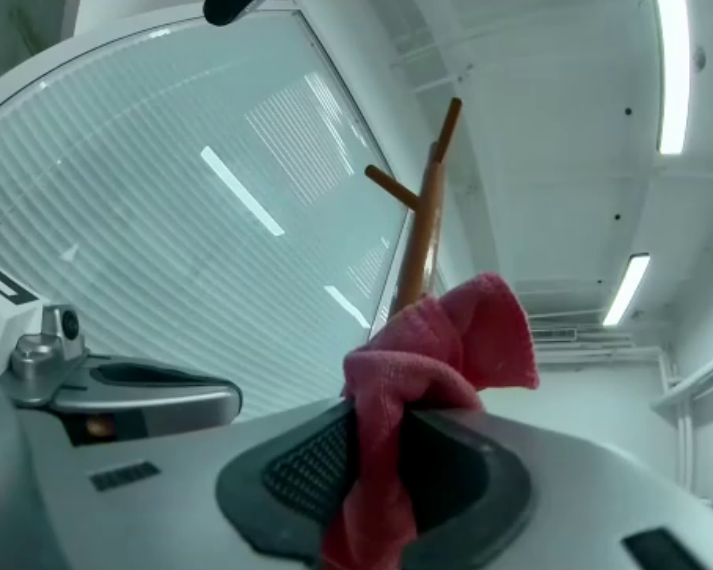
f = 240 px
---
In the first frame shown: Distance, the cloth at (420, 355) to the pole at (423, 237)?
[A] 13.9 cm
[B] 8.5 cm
[A]

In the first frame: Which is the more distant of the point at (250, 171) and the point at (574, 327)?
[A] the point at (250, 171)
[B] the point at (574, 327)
[B]

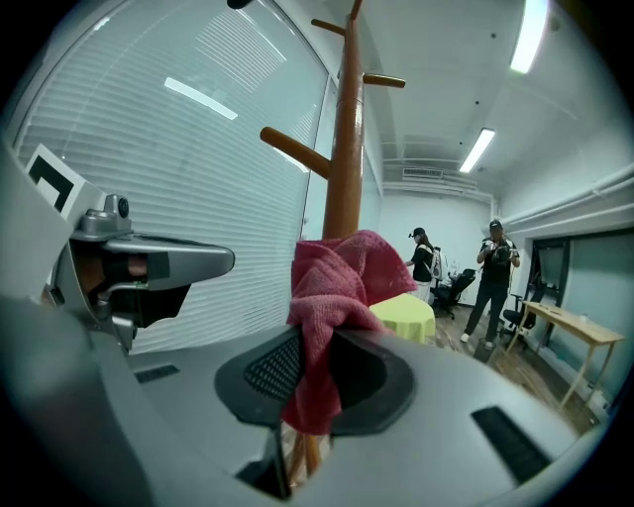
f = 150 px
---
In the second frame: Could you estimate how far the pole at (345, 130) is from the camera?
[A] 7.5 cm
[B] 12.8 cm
[B]

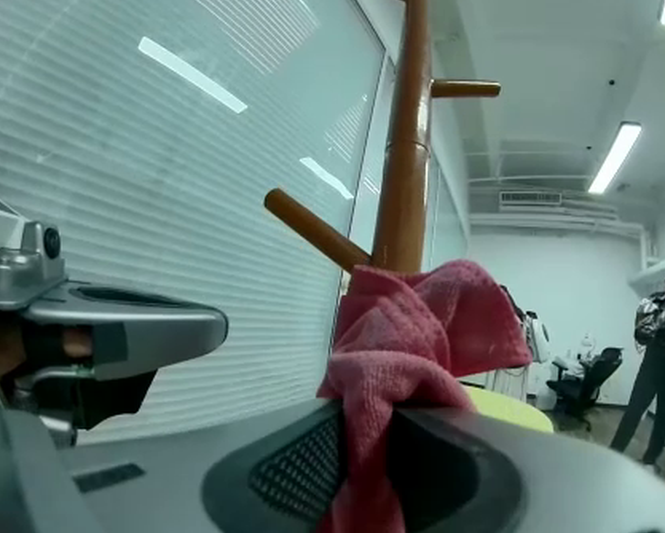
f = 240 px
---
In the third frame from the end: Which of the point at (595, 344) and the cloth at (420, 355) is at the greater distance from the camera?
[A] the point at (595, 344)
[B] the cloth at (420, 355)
[A]

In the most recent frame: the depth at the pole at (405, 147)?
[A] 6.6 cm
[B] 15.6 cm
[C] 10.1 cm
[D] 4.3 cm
[B]

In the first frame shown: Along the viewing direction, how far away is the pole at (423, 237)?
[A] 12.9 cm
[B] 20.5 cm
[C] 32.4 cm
[B]

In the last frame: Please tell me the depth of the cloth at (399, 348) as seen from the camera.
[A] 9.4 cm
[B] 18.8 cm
[A]

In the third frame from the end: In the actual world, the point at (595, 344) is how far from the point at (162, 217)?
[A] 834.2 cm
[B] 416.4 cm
[B]

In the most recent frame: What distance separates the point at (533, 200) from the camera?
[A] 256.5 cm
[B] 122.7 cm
[A]

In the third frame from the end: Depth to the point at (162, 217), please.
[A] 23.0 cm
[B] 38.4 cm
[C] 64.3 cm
[B]

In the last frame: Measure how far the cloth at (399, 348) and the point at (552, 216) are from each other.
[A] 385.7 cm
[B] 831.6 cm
[A]

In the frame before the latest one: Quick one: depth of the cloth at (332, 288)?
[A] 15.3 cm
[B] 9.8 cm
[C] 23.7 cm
[B]

